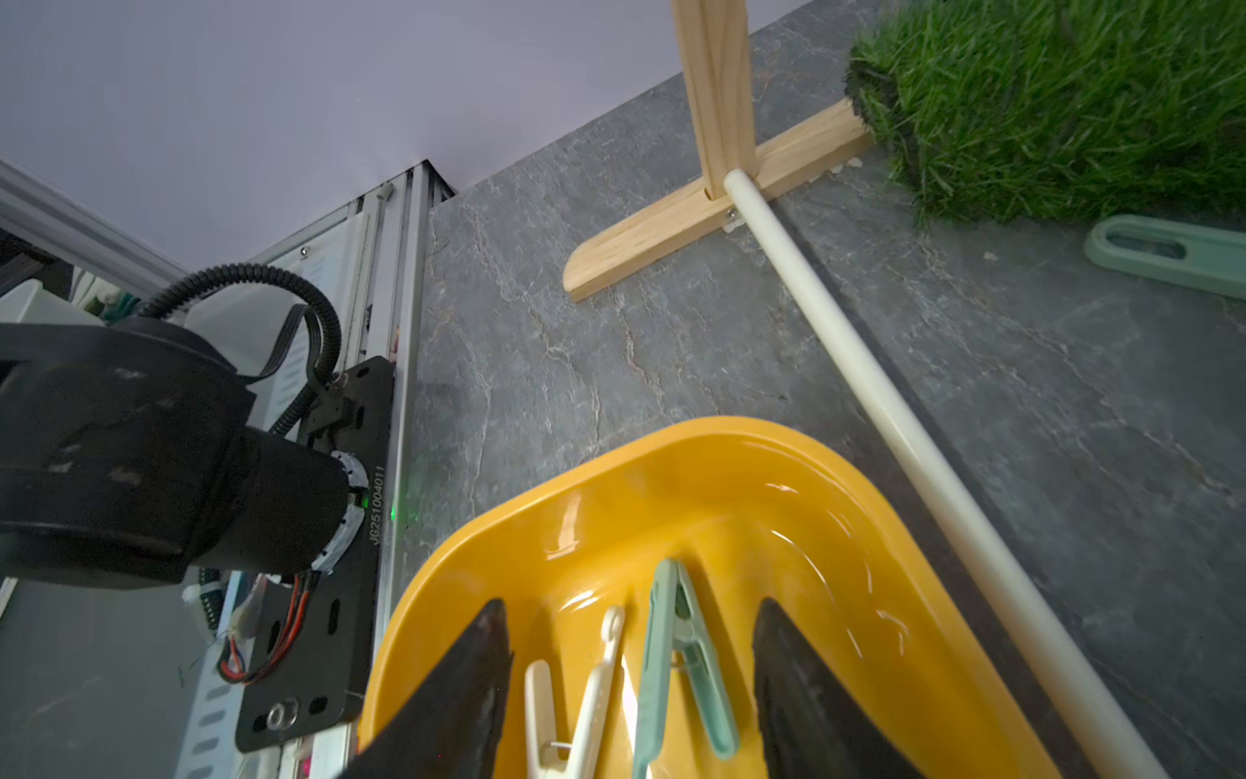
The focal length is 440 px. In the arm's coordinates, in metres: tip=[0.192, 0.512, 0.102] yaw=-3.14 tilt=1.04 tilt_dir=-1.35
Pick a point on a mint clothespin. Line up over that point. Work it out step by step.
Mint clothespin: at (657, 654)
Spot straight below the gripper: (703, 639)
Error right in the picture ≈ -0.011 m
Error up in the picture ≈ -0.005 m
Picture right, in the arm's axes = (cos(yaw), sin(yaw)) = (cos(-3.14), sin(-3.14)) = (-1.000, -0.002)
Picture up, in the arm's axes = (-sin(yaw), cos(yaw)) = (0.002, -1.000)
Move = error right × picture right + error up × picture up = -0.011 × (-1.000, -0.002) + (-0.005) × (0.002, -1.000) = (0.011, 0.005) m
New position = tip + move = (0.192, 0.512) + (0.011, 0.005) = (0.203, 0.517) m
Distance to move = √(0.011² + 0.005²) = 0.012 m
Already lined up (within 0.02 m)? 0.012 < 0.02, so yes
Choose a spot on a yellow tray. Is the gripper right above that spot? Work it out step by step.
Yellow tray: at (742, 439)
Spot straight below the gripper: (703, 639)
Error right in the picture ≈ 0.027 m
Error up in the picture ≈ 0.048 m
Picture right, in the arm's axes = (cos(yaw), sin(yaw)) = (cos(-3.14), sin(-3.14)) = (-1.000, -0.002)
Picture up, in the arm's axes = (-sin(yaw), cos(yaw)) = (0.002, -1.000)
Move = error right × picture right + error up × picture up = 0.027 × (-1.000, -0.002) + 0.048 × (0.002, -1.000) = (-0.027, -0.048) m
New position = tip + move = (0.192, 0.512) + (-0.027, -0.048) = (0.165, 0.464) m
Distance to move = √((-0.027)² + (-0.048)²) = 0.055 m
Lined up (within 0.02 m)? 0.055 ≥ 0.02, so no
